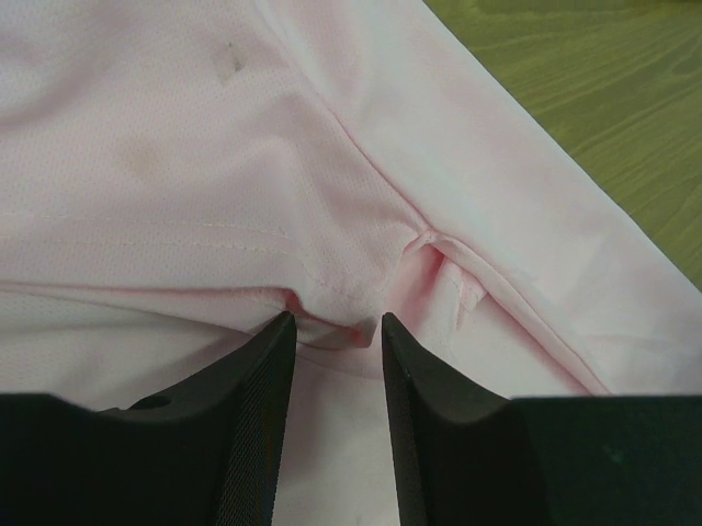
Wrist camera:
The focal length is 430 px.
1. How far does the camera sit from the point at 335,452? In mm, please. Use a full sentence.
The camera sees the point at 335,452 at a depth of 157 mm.
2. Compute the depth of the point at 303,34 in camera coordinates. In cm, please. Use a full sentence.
The z-distance from the camera to the point at 303,34 is 15.4 cm.
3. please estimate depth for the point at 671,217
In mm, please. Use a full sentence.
The camera is separated from the point at 671,217 by 275 mm.
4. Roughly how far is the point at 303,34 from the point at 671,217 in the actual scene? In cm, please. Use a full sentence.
The segment joining the point at 303,34 and the point at 671,217 has a length of 26.0 cm.
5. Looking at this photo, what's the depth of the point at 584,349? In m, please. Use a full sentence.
Looking through the camera, the point at 584,349 is about 0.224 m away.
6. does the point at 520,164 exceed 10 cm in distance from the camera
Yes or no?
Yes
